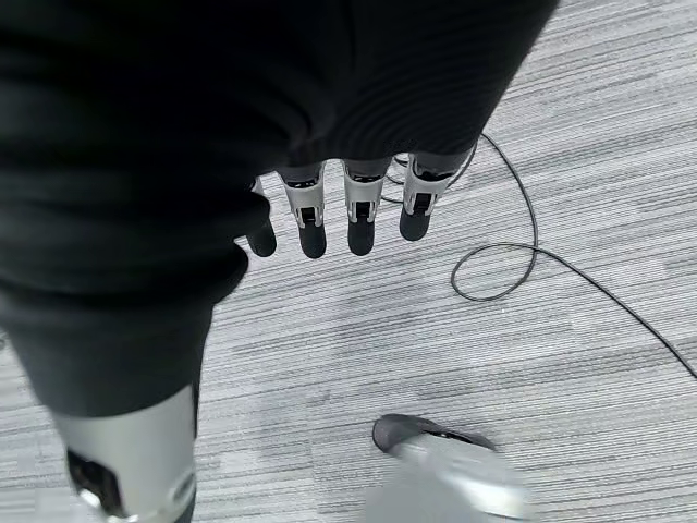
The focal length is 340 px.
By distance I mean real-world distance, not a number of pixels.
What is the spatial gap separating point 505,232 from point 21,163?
0.695 meters

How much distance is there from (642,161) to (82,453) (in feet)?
2.748

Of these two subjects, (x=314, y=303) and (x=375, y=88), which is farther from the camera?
(x=314, y=303)

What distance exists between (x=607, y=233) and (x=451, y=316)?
0.296 m

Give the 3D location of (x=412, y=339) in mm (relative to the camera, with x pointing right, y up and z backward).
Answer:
(148, -111, -628)

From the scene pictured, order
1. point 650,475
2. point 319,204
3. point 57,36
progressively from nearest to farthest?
point 57,36 < point 319,204 < point 650,475

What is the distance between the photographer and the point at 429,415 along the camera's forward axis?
0.592 meters

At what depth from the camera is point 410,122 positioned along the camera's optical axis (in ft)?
0.206

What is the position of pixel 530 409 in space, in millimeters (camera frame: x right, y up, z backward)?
(321, -210, -553)

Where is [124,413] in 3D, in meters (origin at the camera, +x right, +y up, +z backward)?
(-0.042, -0.027, -0.070)

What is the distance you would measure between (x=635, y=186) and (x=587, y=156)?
0.094m

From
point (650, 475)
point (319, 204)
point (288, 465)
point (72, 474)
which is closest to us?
point (72, 474)

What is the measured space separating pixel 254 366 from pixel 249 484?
0.219m

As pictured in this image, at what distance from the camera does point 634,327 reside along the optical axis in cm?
54.4

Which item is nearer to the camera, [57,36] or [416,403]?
[57,36]

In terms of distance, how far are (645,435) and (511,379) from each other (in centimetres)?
19.3

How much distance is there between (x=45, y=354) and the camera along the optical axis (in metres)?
0.046

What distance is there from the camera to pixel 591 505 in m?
0.504

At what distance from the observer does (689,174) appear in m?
0.577

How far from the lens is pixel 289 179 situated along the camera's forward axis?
10.9cm

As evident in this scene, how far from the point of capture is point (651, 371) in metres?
0.525

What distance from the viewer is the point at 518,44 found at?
49mm

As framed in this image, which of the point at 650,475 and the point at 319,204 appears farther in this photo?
the point at 650,475
